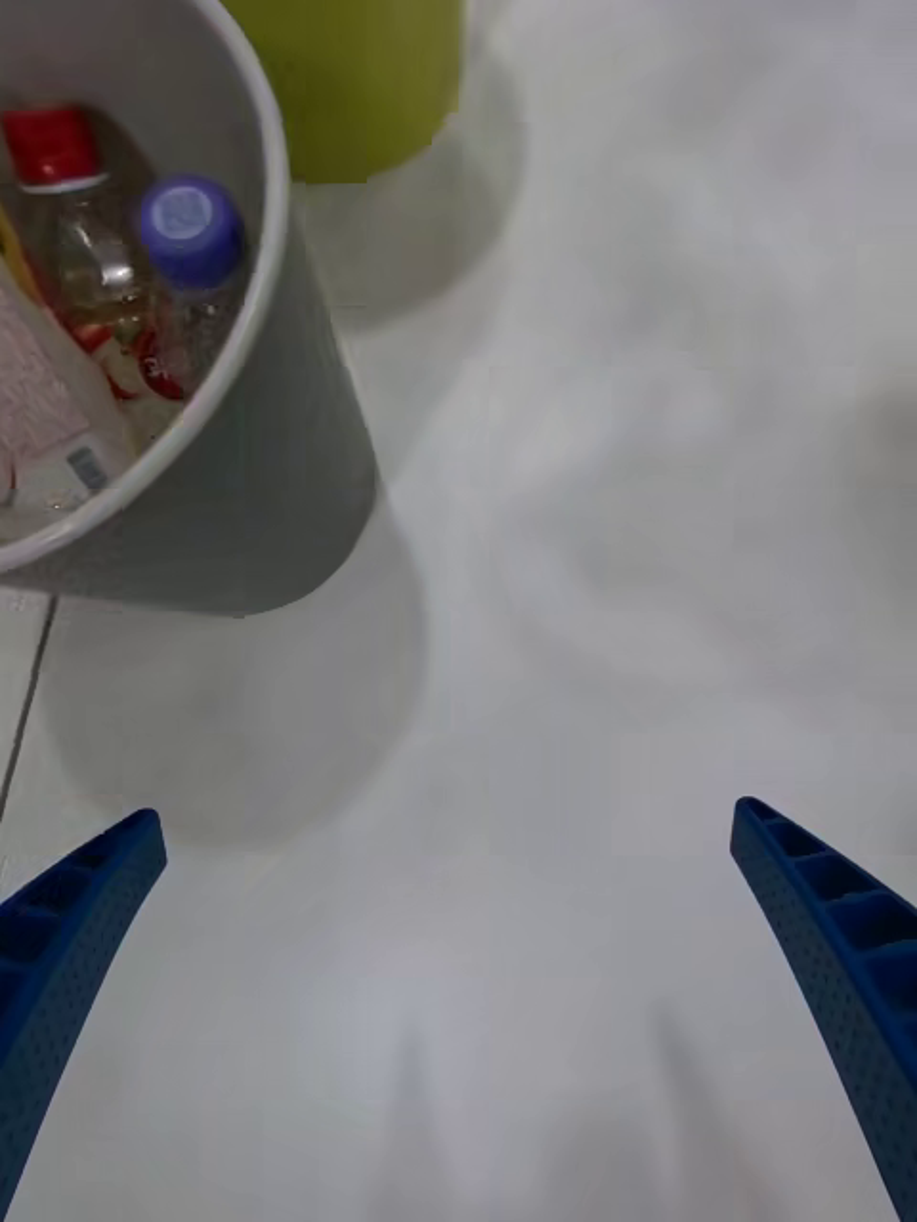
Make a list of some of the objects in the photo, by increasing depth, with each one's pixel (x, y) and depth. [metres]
clear plastic bottle: [191, 230], 0.225 m
gray trash bin: [260, 489], 0.259 m
clear plastic bottle: [92, 270], 0.282 m
yellow-green bin: [362, 86], 0.390 m

